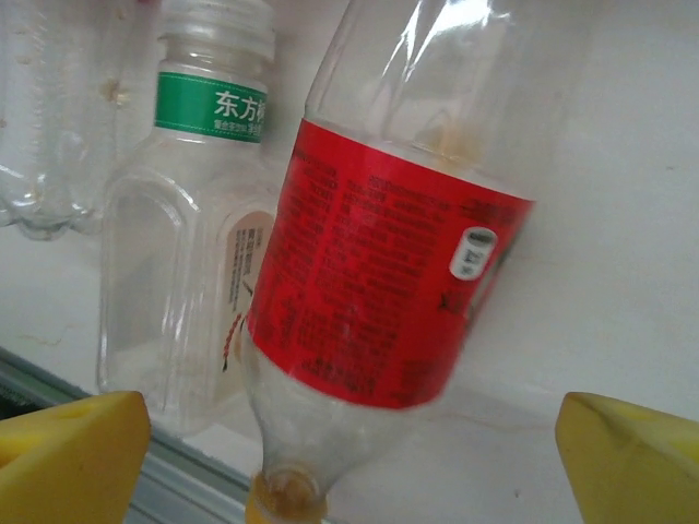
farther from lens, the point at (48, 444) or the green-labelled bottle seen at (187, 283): the green-labelled bottle seen at (187, 283)
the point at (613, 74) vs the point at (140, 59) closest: the point at (613, 74)
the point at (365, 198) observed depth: 9.9 centimeters
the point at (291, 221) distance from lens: 11.4 centimeters
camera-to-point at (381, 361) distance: 10.7 centimeters
